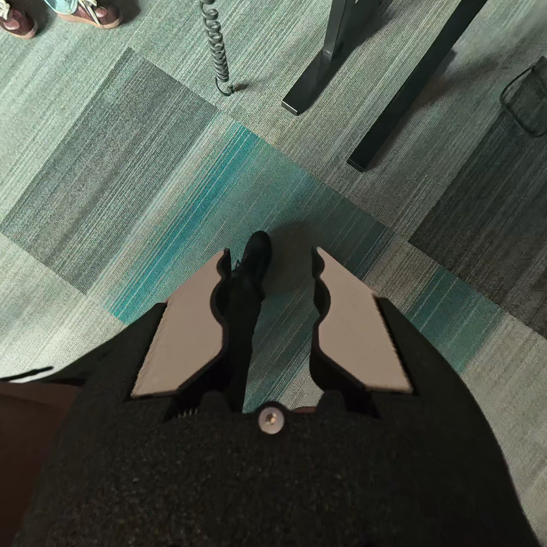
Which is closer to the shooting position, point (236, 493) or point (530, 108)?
point (236, 493)

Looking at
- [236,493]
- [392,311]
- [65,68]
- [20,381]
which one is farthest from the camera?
[65,68]

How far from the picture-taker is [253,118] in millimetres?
925

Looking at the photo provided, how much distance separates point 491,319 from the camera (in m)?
0.90

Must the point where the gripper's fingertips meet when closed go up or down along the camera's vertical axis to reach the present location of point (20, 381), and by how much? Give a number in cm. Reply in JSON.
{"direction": "down", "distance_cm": 42.9}

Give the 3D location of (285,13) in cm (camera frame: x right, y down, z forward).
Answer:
(4.8, -105.7, 93.2)

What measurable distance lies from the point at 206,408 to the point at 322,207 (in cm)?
93.3

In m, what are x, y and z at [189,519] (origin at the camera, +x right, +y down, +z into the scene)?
(-0.014, 0.041, 0.038)

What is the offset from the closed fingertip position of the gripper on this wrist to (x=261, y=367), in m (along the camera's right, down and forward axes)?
(-0.046, 0.386, 0.754)

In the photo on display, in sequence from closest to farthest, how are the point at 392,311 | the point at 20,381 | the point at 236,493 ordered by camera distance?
the point at 236,493 < the point at 392,311 < the point at 20,381

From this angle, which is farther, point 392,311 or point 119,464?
point 392,311

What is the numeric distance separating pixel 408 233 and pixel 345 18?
77.0cm

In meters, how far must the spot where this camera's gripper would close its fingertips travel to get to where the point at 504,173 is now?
1.24

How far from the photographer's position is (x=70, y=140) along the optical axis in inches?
36.79

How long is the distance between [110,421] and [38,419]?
0.24 meters

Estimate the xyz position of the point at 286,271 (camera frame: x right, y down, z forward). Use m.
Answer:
(0.053, -0.010, 0.913)

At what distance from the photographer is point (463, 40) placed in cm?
91.8

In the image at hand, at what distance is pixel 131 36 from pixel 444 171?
1383 millimetres

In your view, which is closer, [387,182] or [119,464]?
[119,464]

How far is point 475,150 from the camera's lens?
2.988 feet

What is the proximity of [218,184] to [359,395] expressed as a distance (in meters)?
0.97

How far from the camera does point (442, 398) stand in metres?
0.06

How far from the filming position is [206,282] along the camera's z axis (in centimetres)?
10.4

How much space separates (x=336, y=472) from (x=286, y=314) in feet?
2.87

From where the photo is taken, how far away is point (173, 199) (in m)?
0.92

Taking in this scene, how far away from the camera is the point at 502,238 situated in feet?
2.96

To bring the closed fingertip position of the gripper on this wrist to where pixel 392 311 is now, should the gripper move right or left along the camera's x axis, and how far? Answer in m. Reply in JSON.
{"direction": "right", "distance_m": 0.046}
